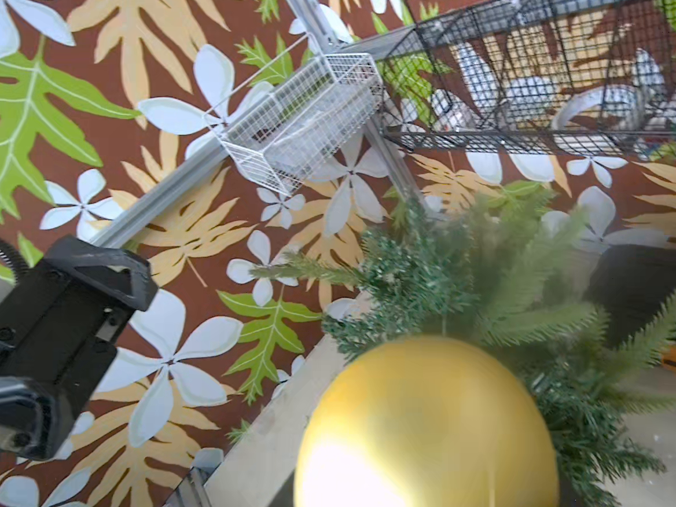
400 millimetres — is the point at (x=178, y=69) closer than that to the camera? nope
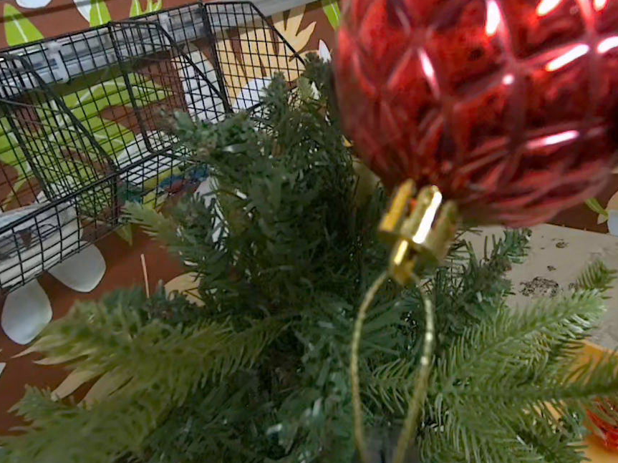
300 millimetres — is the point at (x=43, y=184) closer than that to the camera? nope
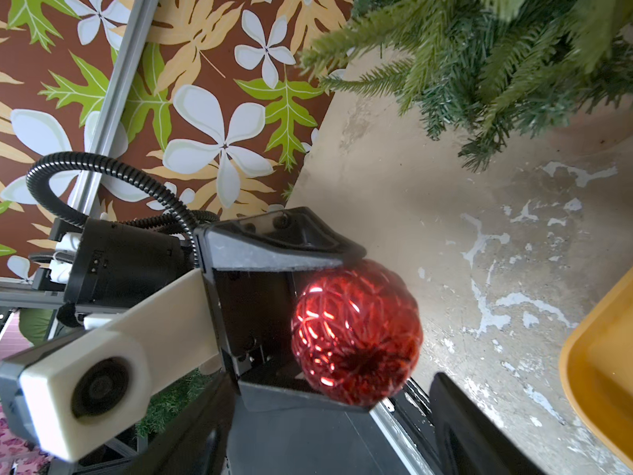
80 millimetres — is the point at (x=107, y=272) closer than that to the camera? nope
